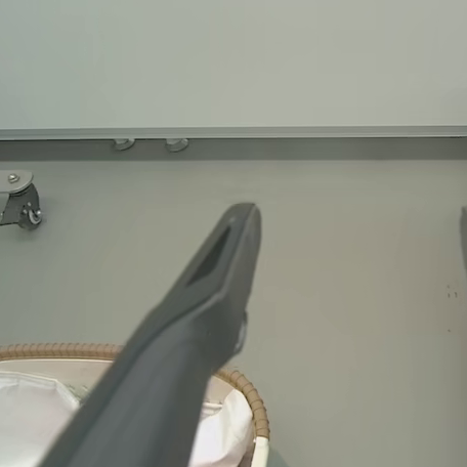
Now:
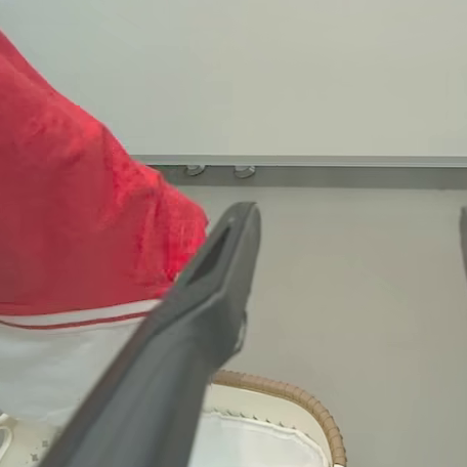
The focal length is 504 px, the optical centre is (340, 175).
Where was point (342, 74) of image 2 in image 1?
[273, 41]
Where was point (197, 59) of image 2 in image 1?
[117, 25]
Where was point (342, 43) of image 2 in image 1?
[271, 8]
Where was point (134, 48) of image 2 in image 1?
[48, 13]
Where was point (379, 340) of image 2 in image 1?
[313, 311]
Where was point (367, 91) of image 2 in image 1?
[299, 59]
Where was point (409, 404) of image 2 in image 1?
[341, 371]
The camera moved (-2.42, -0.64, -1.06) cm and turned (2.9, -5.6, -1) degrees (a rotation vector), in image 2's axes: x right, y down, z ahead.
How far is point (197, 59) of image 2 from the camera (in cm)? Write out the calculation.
Match in image 1: (117, 25)
Lens distortion: small
Corrected for the turn = (117, 25) rotated by (-2.9, 5.6, 1) degrees = (178, 54)
Shift in x = 178 - 197 = -19 px
Pixels from centre = 178 - 340 = -162 px
Depth = (focal length * move right - pixels from centre * move ahead) / shift = (504 * (-2.42) - (-162) * (-1.06)) / (-19) = (-1219.68 - 171.72) / (-19) = -1391.4 / (-19) = 73.2 cm
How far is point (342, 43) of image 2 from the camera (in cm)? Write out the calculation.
Match in image 1: (271, 8)
Lens distortion: small
Corrected for the turn = (271, 8) rotated by (-2.9, 5.6, 1) degrees = (324, 36)
Shift in x = 324 - 342 = -18 px
Pixels from centre = 324 - 340 = -16 px
Depth = (focal length * move right - pixels from centre * move ahead) / shift = (504 * (-2.42) - (-16) * (-1.06)) / (-18) = (-1219.68 - 16.96) / (-18) = -1236.64 / (-18) = 68.7 cm
